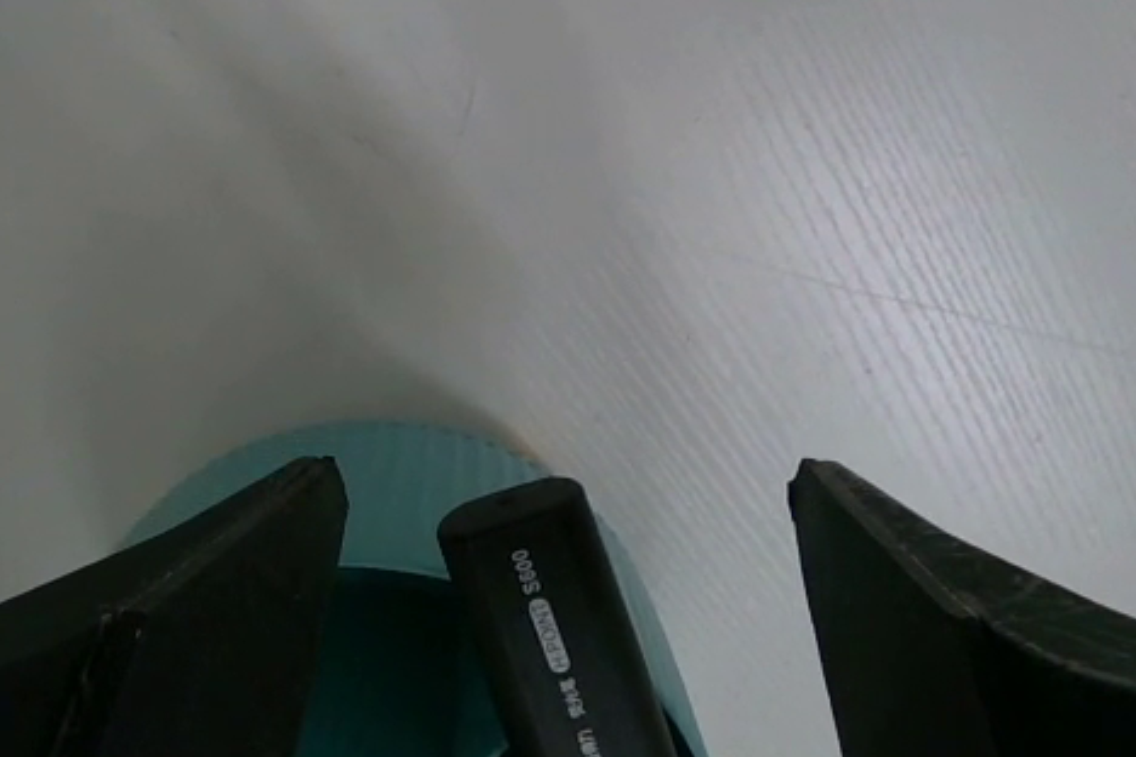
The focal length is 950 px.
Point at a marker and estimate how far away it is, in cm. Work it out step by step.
Pixel: (593, 755)
Opposite edges: (511, 750), (658, 702)
Size in pixels = √((658 - 511)² + (750 - 702)²) = 155 px
Actual size ≈ 2.5 cm
Depth = focal length · actual size / size in pixels = 950 · 2.5 / 155 = 15.3 cm
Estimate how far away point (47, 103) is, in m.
0.218
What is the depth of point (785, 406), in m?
0.260
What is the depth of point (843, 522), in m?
0.123
